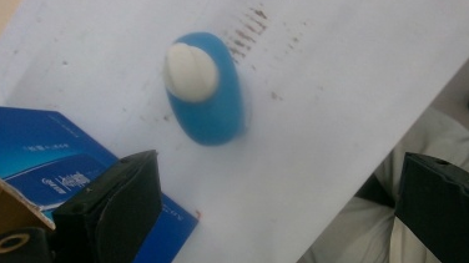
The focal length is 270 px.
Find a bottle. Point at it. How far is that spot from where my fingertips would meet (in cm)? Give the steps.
Where the fingertips would meet: at (274, 161), depth: about 11.4 cm
Bottle: at (207, 87), depth: about 16.5 cm
Forward = object depth - fingertip depth = 16.5 - 11.4 = 5.1 cm
Right of the fingertips: about -3.6 cm
Down from the fingertips: about -4.1 cm
Total distance = sqrt(forward^2 + right^2 + down^2) = sqrt(5.1^2 + (-3.6)^2 + (-4.1)^2) = 7.5 cm
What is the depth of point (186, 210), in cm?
36.7
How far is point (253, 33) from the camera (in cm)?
34.2
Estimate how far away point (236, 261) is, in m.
0.369
